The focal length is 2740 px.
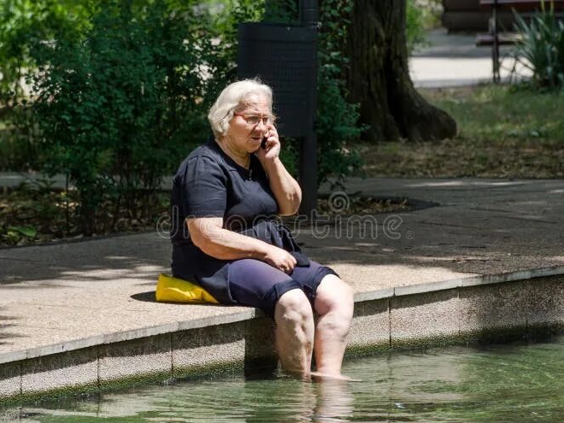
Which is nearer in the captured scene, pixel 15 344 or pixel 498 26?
pixel 15 344

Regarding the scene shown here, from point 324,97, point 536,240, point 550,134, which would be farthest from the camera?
point 550,134

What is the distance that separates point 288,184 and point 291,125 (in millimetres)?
4731

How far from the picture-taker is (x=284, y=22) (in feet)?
60.2

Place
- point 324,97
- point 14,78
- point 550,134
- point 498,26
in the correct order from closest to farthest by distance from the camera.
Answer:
point 324,97, point 14,78, point 550,134, point 498,26

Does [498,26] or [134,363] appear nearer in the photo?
[134,363]

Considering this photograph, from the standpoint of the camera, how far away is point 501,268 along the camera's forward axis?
1401 cm

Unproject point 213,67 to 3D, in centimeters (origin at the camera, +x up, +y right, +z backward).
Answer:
(102, -49, -1935)

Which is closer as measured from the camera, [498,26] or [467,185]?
[467,185]

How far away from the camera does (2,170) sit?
24.9 m

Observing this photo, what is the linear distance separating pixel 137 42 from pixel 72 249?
8.56 ft

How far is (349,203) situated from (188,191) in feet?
25.7

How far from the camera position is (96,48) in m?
17.9

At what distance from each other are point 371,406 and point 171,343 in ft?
3.42

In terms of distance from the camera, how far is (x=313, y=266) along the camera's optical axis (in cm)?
1273

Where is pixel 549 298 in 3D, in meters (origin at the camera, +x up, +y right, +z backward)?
(-0.45, 1.39, -14.19)

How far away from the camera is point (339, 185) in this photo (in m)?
20.5

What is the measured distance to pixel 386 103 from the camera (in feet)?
93.1

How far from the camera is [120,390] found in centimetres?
1138

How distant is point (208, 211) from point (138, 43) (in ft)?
20.6

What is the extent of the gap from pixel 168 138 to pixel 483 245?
3.76 m

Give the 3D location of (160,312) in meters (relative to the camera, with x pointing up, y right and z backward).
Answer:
(-0.45, -0.54, -12.09)

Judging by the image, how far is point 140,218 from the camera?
62.9ft
